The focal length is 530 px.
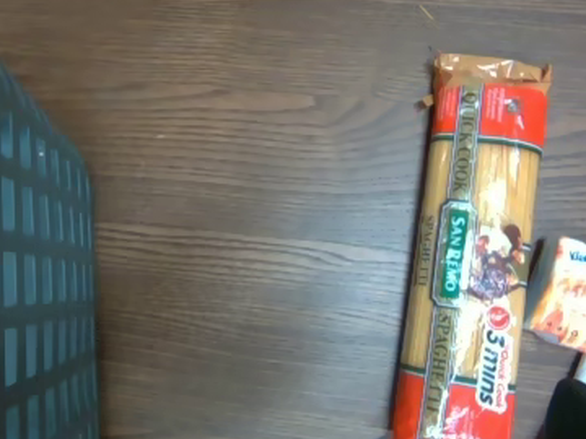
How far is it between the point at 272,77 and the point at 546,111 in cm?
22.0

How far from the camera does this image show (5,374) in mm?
224

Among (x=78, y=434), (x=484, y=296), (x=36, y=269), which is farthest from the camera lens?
(x=484, y=296)

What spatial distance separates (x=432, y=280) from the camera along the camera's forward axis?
402 millimetres

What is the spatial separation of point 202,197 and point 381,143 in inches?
6.10

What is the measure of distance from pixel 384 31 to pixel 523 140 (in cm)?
14.6

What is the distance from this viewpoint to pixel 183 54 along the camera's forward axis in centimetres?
45.3

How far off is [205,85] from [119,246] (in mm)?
155

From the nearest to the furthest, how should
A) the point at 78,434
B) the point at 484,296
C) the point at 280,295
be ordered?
the point at 78,434
the point at 484,296
the point at 280,295

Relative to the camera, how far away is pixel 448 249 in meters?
0.402

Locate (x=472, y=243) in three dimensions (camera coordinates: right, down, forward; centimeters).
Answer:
(13.2, 1.8, 39.9)

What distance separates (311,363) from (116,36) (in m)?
0.325

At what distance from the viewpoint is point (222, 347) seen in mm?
423

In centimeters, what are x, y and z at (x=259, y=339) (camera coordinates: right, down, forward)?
(-2.7, 9.6, 42.4)

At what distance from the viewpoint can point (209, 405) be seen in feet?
1.368

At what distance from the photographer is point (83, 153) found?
441 millimetres

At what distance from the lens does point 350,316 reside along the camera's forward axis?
0.426 m

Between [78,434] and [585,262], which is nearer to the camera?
[78,434]

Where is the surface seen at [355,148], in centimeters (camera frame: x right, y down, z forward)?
(5.1, -5.9, 44.4)

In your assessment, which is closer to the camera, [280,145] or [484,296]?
[484,296]

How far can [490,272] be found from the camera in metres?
0.395

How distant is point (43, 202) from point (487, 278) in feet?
1.007

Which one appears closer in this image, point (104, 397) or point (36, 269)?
point (36, 269)
